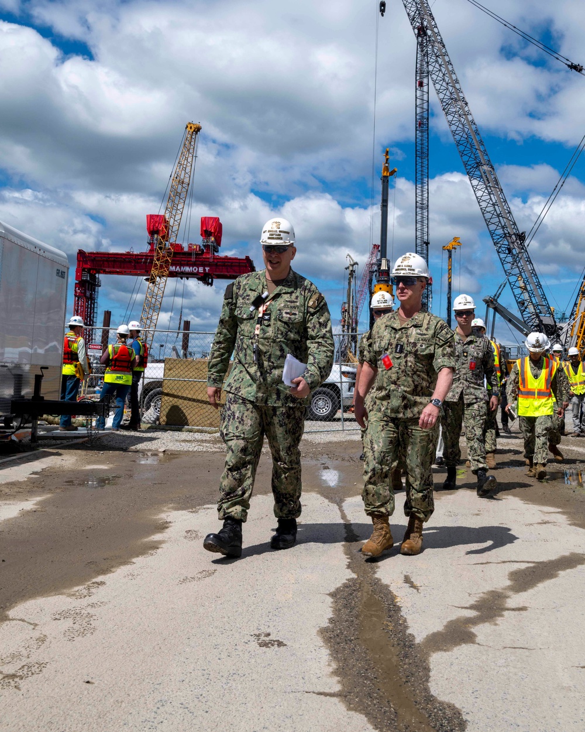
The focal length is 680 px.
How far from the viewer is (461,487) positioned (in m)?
7.92

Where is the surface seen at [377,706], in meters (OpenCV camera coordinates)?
(0.31, 1.25, 2.50)

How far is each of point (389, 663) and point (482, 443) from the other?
16.6ft

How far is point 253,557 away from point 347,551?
67cm

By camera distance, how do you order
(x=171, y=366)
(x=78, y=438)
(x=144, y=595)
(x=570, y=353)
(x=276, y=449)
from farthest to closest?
(x=570, y=353) > (x=171, y=366) > (x=78, y=438) > (x=276, y=449) > (x=144, y=595)

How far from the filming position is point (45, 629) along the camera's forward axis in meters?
3.20

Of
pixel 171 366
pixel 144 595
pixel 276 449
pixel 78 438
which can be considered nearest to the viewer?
pixel 144 595

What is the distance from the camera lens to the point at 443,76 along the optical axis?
56.3 m

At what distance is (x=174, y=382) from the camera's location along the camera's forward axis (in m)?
13.9

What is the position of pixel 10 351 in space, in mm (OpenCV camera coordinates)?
(-3766, -191, 9102)

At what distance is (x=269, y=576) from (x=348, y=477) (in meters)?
4.54

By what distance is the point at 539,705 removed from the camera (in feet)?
8.30

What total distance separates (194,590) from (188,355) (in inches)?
443

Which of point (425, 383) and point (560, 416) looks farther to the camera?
point (560, 416)

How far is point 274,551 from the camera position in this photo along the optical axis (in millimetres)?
4664

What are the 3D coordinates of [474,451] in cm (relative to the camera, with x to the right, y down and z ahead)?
(202, 94, 757)

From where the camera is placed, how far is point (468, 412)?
8008mm

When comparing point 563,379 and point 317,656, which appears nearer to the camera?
point 317,656

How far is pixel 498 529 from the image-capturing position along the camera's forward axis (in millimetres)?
5605

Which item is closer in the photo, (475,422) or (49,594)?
(49,594)

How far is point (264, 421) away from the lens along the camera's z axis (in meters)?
4.50

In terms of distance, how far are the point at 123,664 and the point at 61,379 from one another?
9.02m

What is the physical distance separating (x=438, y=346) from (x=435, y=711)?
101 inches
